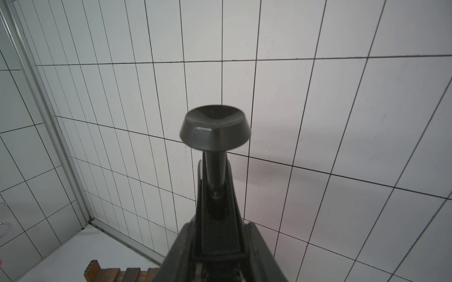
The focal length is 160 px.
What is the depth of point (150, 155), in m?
0.44
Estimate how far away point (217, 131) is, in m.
0.07
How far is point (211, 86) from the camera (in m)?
0.29
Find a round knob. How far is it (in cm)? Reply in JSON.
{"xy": [215, 127], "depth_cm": 7.1}
